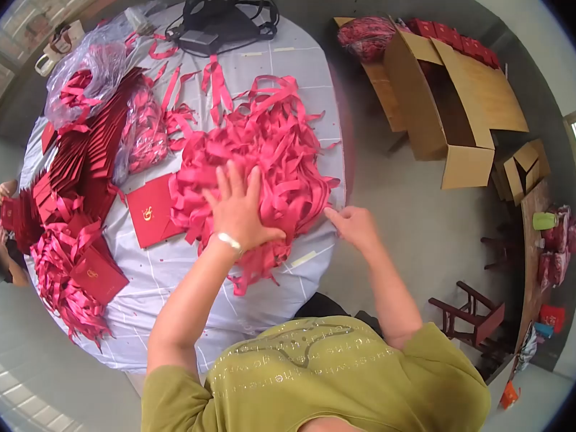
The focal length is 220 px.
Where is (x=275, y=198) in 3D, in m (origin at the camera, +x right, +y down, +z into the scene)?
(-0.022, -0.030, 0.388)

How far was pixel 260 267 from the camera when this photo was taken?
0.42 meters

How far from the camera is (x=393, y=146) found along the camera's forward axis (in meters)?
1.34

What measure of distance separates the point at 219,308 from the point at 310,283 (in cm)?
20.7

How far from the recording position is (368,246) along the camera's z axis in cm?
37.8

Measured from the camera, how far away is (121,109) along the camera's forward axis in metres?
0.39

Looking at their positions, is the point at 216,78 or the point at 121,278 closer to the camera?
the point at 121,278

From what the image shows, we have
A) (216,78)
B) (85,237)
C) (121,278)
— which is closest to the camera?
(85,237)

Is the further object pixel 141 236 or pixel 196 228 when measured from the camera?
pixel 141 236

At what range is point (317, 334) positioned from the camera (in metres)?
0.27

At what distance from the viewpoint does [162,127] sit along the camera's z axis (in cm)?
44.6

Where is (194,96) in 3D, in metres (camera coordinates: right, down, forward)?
(-0.236, -0.310, 0.473)

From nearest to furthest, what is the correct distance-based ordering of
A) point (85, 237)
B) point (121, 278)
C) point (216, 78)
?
1. point (85, 237)
2. point (121, 278)
3. point (216, 78)

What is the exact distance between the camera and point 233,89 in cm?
48.9

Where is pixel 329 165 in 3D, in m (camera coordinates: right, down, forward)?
(0.092, -0.113, 0.480)

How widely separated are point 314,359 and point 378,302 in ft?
0.67

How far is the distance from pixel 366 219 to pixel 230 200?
25.5 centimetres

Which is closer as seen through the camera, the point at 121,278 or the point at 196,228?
the point at 196,228

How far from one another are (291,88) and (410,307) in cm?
53.6

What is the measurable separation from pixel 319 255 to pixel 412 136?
78.0 cm

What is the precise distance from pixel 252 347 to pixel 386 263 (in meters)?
0.27

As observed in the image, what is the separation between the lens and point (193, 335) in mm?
283

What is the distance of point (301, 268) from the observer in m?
0.46
